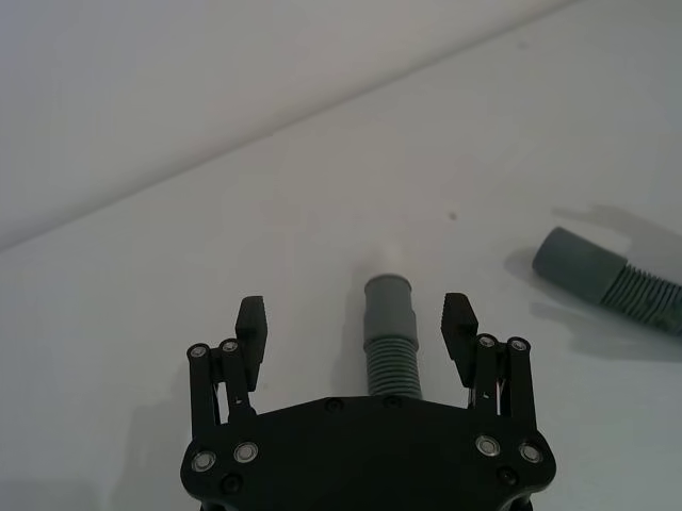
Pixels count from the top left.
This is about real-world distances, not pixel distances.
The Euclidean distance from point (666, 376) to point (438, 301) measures 11.9 cm.
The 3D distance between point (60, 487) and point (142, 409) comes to 4.1 cm.
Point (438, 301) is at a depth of 23.0 cm.
